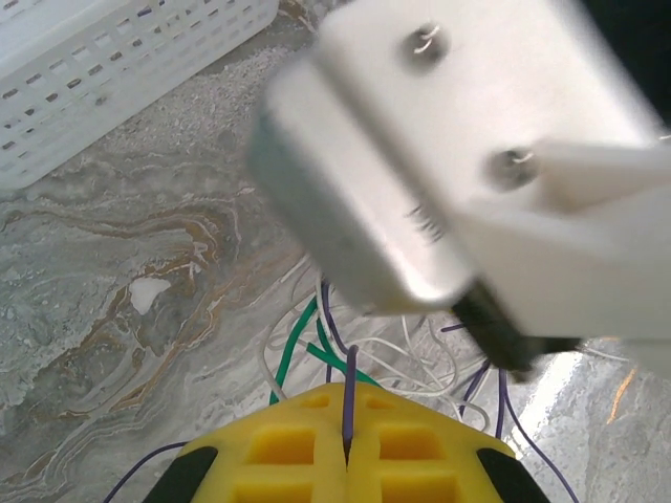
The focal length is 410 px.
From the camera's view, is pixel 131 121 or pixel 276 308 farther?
pixel 131 121

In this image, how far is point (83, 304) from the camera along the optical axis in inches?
8.49

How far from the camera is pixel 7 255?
0.222 m

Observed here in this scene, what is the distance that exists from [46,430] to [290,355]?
124 mm

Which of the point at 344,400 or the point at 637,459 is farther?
the point at 637,459

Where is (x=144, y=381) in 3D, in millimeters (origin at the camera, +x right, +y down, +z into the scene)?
(-99, 65, 206)

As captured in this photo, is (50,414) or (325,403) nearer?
(325,403)

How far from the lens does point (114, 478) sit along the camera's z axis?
194 millimetres

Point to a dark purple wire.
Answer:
(348, 378)

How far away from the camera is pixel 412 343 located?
21.1cm

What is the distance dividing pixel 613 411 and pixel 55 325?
28.8 cm

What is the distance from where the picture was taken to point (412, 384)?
206mm

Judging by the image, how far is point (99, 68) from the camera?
0.589 feet

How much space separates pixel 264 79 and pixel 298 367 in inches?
6.78

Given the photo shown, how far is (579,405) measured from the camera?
202 mm

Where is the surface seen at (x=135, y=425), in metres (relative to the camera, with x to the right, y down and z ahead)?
(-0.101, 0.085, 0.200)

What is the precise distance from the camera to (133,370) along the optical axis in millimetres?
207

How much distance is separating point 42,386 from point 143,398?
0.171 feet
